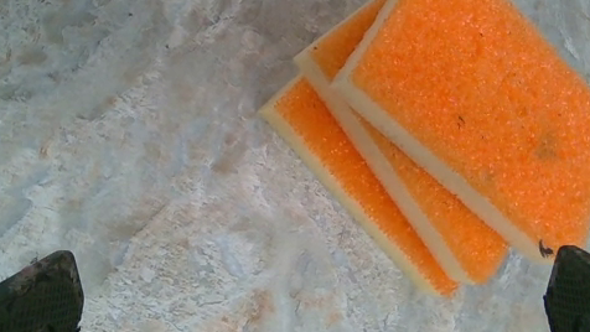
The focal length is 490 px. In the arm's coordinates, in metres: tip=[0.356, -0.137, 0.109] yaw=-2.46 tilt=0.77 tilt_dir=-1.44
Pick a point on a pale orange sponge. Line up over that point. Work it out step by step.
Pale orange sponge: pixel (453, 74)
Spot straight below the gripper: (192, 231)
Offset right in the picture ≈ 0.073 m
Offset up in the picture ≈ 0.055 m
Picture right, in the arm's axes = (cos(yaw), sin(yaw)) = (cos(-2.46), sin(-2.46)) = (-0.777, -0.630)
Picture up, in the arm's axes = (-sin(yaw), cos(yaw)) = (0.630, -0.777)
Move = offset right × picture right + offset up × picture up = 0.073 × (-0.777, -0.630) + 0.055 × (0.630, -0.777) = (-0.022, -0.089) m
Goal = tip + move = (0.356, -0.137) + (-0.022, -0.089) = (0.334, -0.226) m
Distance to move = √((-0.022)² + (-0.089)²) = 0.092 m
Lined up before moving (within 0.02 m)? 0.092 ≥ 0.02, so no
